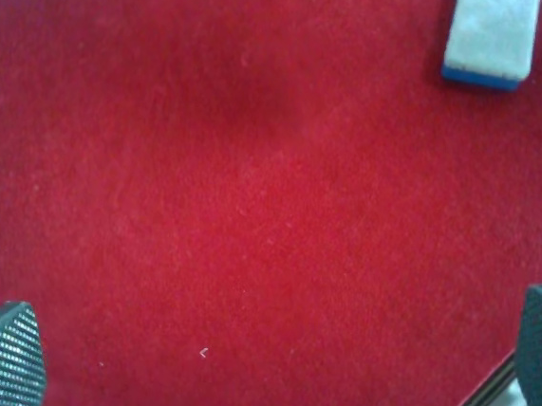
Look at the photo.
[INFO] camera range to pixel (365, 298): 0.373 m
[INFO] pixel (215, 373) depth (from camera): 0.363 m
[INFO] pixel (286, 193) distance from viewpoint: 0.400 m
[INFO] viewer distance to pixel (356, 205): 0.394 m
[INFO] viewer distance to pixel (221, 321): 0.374 m
[INFO] pixel (166, 348) depth estimate: 0.370 m
[INFO] pixel (520, 246) depth estimate: 0.381 m
